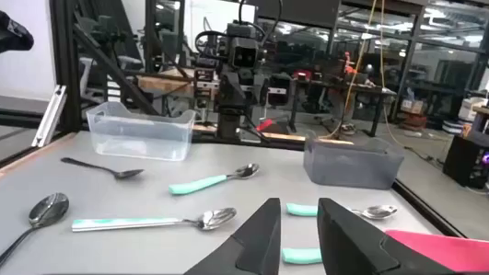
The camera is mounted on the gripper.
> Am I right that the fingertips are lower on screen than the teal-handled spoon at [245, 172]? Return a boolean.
true
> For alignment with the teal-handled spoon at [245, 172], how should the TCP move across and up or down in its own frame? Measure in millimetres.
left by 70 mm / down by 155 mm
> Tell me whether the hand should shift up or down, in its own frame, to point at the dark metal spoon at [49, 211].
down
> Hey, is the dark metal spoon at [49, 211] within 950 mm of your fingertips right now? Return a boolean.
true
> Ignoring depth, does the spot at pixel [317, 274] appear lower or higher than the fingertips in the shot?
lower
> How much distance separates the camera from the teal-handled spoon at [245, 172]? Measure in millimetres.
552 mm
